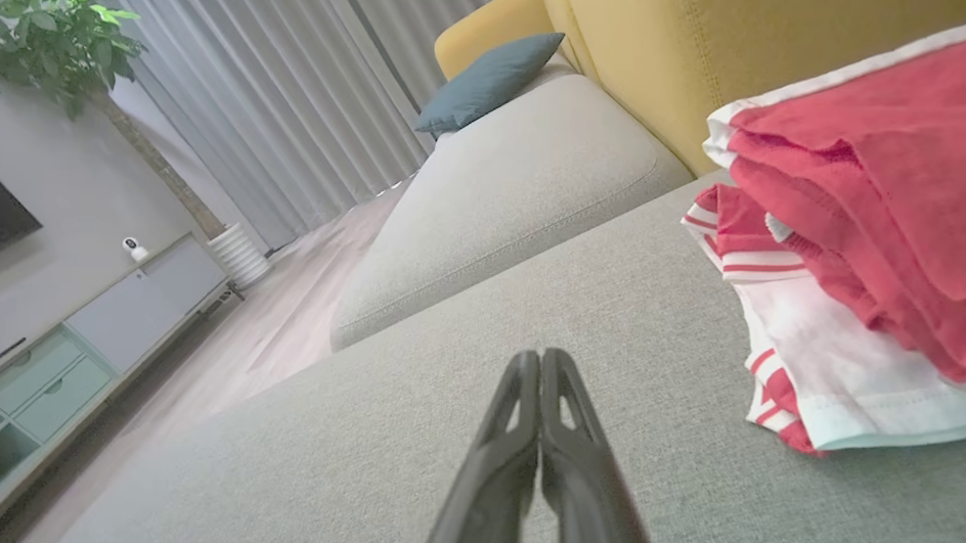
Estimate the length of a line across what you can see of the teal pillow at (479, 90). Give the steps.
Real span ≈ 53.1 cm
Opposite edges: (428, 132), (549, 34)
Span in the image = √((549 - 428)² + (132 - 34)²) = 156 px
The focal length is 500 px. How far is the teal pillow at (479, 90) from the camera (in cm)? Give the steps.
Distance = focal length × real span / span in the image = 500 × 53.1 / 156 = 170.2 cm
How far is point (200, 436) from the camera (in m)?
0.519
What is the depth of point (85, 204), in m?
2.659
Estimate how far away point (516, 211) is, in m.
0.672
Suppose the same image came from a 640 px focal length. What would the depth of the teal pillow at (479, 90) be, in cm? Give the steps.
Distance = focal length × real span / span in the image = 640 × 53.1 / 156 = 217.8 cm
